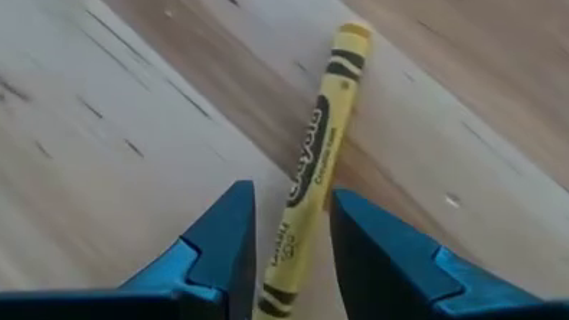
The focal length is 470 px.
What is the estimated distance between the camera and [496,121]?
0.392 ft

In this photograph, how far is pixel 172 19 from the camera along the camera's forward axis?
0.126 meters

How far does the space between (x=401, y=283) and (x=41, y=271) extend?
10.2 cm

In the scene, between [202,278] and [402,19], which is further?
[402,19]

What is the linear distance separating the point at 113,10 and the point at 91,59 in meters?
0.015

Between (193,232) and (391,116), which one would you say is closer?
(193,232)

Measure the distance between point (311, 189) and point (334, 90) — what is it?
0.025 m

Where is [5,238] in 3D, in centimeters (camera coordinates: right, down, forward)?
(-7.8, 2.2, 12.8)

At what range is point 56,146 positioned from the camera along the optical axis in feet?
0.420

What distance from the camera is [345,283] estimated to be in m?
0.098

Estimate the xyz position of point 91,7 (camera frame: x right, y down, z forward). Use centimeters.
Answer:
(-5.5, -4.3, 12.8)

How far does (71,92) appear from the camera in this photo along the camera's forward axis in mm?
128

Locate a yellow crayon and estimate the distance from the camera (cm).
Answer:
(306, 176), 11.7 cm

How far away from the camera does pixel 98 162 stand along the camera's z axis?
12.7 centimetres

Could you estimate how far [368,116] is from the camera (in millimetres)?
122

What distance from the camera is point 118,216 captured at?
0.126 metres

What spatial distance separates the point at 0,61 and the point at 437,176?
0.126 metres
